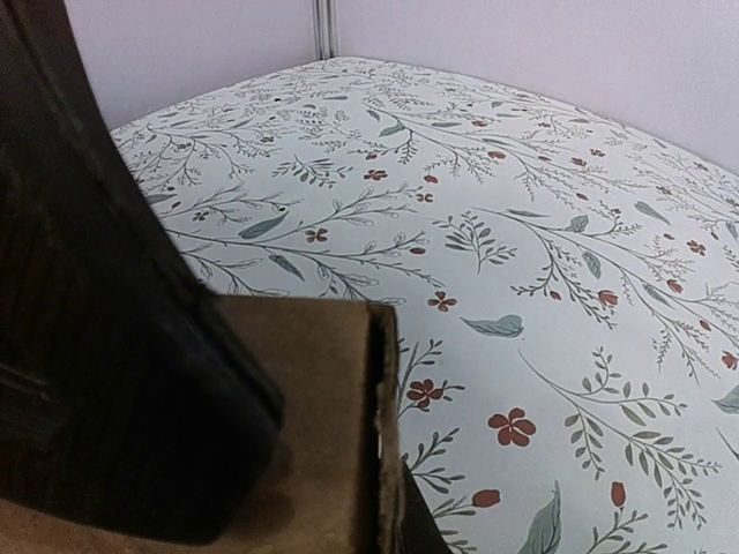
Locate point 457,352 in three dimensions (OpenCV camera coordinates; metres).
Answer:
(0.036, 0.032, 0.157)

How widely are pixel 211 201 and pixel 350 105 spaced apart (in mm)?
217

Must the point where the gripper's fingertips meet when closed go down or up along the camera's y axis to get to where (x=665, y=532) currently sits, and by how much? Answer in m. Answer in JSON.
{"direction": "down", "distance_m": 0.037}

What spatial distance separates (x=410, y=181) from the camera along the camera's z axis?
0.871 feet

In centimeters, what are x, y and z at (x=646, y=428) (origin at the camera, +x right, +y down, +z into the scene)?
(10.9, 6.1, 12.1)

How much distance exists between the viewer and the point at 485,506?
0.357ft

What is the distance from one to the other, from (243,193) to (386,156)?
0.113m

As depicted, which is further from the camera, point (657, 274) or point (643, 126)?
point (643, 126)

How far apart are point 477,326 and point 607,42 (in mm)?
420

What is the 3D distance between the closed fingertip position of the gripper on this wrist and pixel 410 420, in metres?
0.044

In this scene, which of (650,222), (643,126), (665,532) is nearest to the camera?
(665,532)

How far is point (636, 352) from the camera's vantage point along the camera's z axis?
14.9cm

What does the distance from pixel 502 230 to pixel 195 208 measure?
0.662 ft

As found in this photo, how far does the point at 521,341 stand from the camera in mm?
159

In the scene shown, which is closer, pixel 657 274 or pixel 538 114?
pixel 657 274

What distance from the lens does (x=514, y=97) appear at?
0.435 meters

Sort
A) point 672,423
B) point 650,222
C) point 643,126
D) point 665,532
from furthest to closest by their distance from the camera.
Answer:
point 643,126, point 650,222, point 672,423, point 665,532

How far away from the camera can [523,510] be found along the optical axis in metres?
0.106

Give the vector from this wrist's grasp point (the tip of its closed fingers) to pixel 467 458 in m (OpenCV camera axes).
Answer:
(0.032, 0.010, 0.029)

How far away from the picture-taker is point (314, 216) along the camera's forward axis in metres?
0.237

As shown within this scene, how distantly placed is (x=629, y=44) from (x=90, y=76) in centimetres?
69.0

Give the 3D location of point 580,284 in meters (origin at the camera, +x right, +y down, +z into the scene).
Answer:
(0.108, 0.005, 0.184)

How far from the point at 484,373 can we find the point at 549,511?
0.199ft

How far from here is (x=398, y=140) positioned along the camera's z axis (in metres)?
0.323

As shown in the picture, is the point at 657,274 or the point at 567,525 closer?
the point at 567,525

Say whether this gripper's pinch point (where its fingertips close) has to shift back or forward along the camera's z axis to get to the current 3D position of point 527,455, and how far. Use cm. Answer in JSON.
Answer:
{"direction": "forward", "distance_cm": 2.8}

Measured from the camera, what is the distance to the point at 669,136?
353 mm
